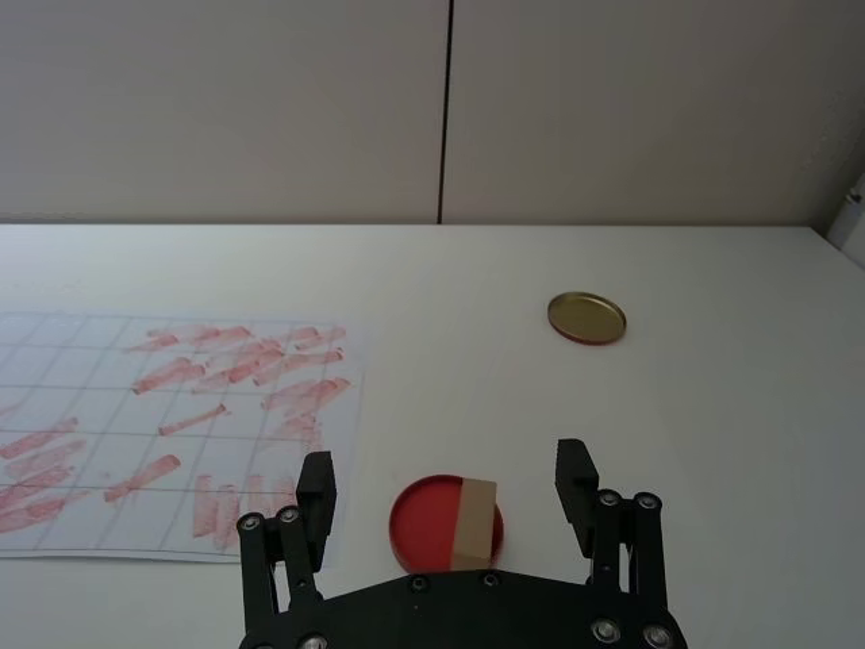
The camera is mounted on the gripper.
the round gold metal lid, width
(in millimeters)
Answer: approximately 68 millimetres
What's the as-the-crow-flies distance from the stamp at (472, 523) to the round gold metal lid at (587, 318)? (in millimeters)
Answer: approximately 246 millimetres
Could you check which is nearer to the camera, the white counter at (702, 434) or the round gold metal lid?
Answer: the white counter
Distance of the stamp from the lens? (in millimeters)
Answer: approximately 254 millimetres
